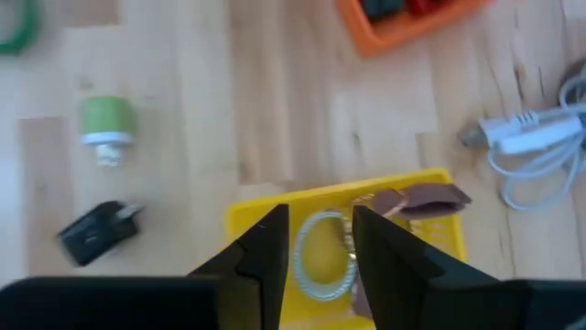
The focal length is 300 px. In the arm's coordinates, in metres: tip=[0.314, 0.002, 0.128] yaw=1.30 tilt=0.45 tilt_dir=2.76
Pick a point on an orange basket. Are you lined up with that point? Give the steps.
Orange basket: pixel (381, 28)
Going straight down, the gripper lands at: (302, 205)
Error right in the picture ≈ 0.073 m
Error up in the picture ≈ 0.152 m
Picture right, in the arm's axes = (cos(yaw), sin(yaw)) = (cos(1.30), sin(1.30)) = (0.267, 0.964)
Picture up, in the arm's axes = (-sin(yaw), cos(yaw)) = (-0.964, 0.267)
Move = error right × picture right + error up × picture up = 0.073 × (0.267, 0.964) + 0.152 × (-0.964, 0.267) = (-0.127, 0.111) m
New position = tip + move = (0.314, 0.002) + (-0.127, 0.111) = (0.187, 0.113) m
Distance to move = √((-0.127)² + 0.111²) = 0.169 m
Lined up (within 0.02 m)? 0.169 ≥ 0.02, so no
